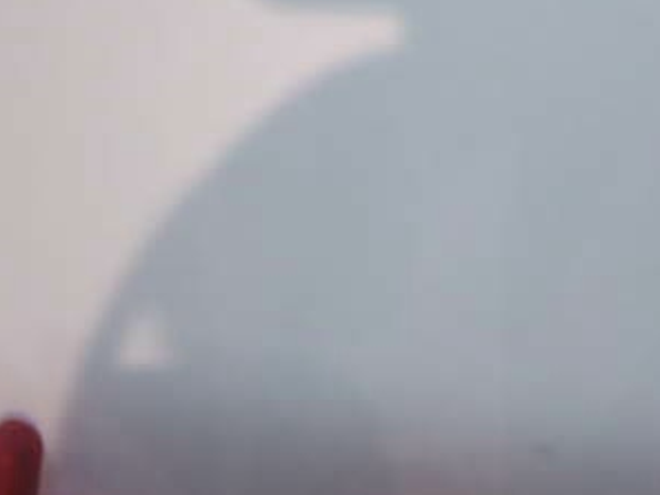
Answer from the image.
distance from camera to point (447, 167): 101 mm
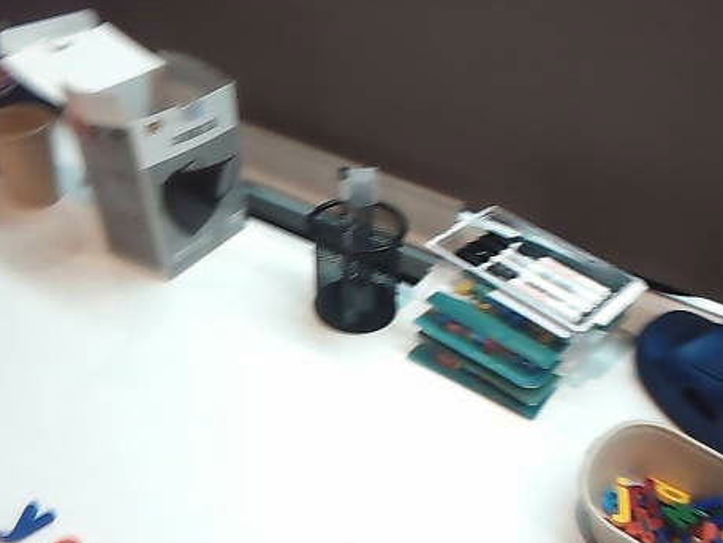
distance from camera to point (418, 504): 531 mm
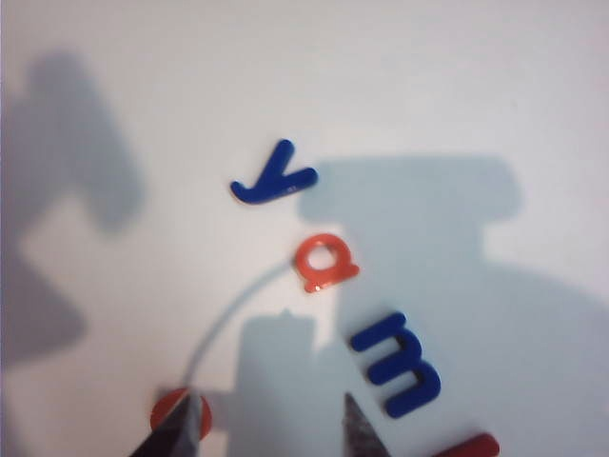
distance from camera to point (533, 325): 162 mm
